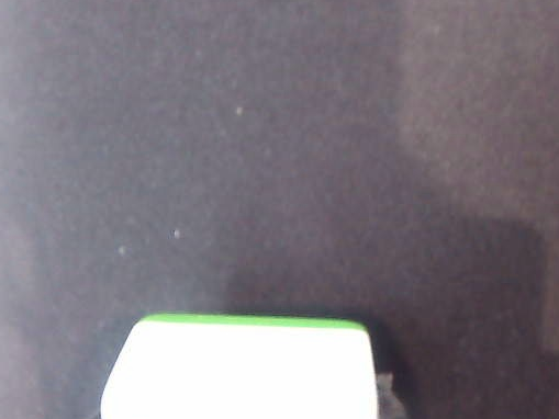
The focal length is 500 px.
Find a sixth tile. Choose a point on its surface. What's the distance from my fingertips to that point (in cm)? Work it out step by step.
Where the fingertips would meet: pixel (250, 405), depth ≈ 9.5 cm
Sixth tile: pixel (241, 385), depth ≈ 8.1 cm
Ahead = object depth − fingertip depth = 8.1 − 9.5 = -1.4 cm
Right of the fingertips ≈ 0.0 cm
Down from the fingertips ≈ -0.9 cm
Distance = √(ahead² + right² + down²) = √((-1.4)² + 0.0² + (-0.9)²) = 1.7 cm
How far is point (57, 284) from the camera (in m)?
0.125
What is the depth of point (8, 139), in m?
0.122
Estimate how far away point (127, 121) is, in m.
0.116
